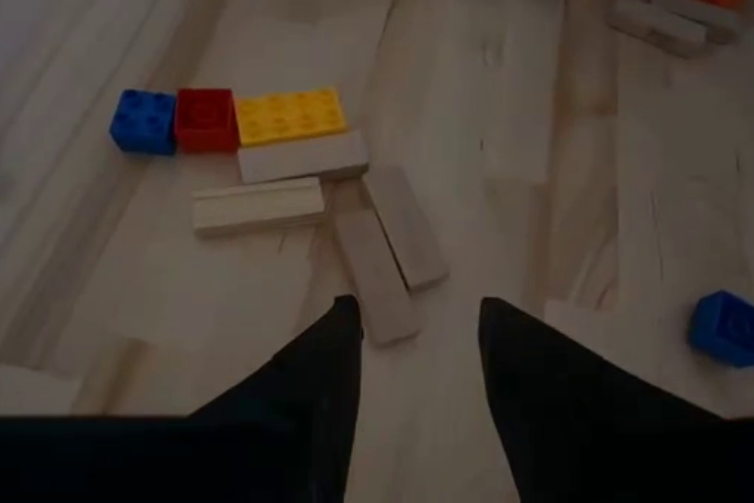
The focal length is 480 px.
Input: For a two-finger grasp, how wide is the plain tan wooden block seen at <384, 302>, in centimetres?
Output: 2.5cm.
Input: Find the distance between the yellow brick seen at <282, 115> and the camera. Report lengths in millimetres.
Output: 289mm.
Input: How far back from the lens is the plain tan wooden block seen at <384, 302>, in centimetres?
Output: 25.6cm.
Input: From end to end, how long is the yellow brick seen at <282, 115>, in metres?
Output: 0.062m.
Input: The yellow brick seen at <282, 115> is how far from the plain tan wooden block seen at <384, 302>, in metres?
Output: 0.130m.
